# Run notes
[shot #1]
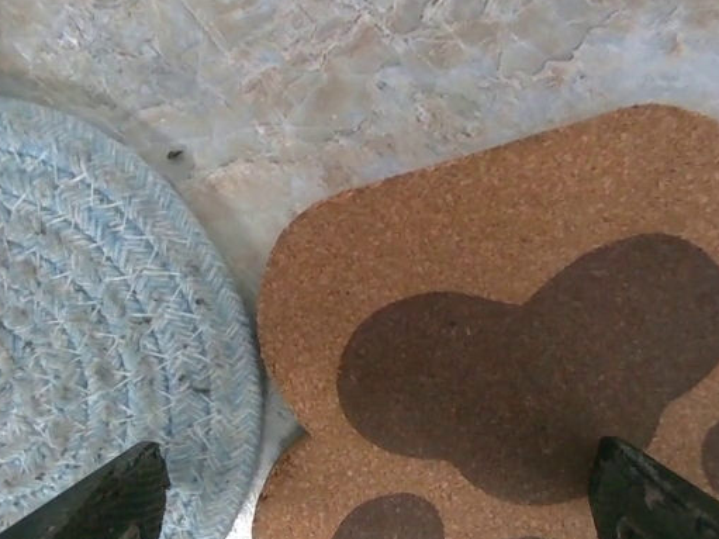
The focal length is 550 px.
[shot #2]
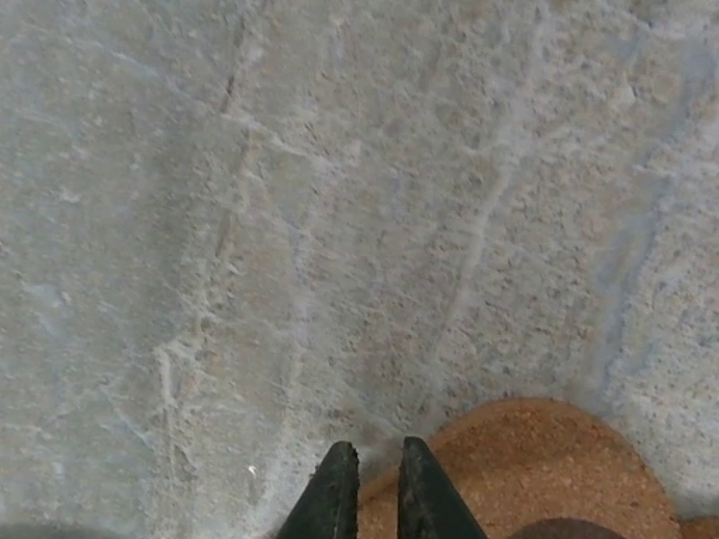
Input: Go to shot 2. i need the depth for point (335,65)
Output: The z-distance from the camera to point (335,65) is 0.092 m.
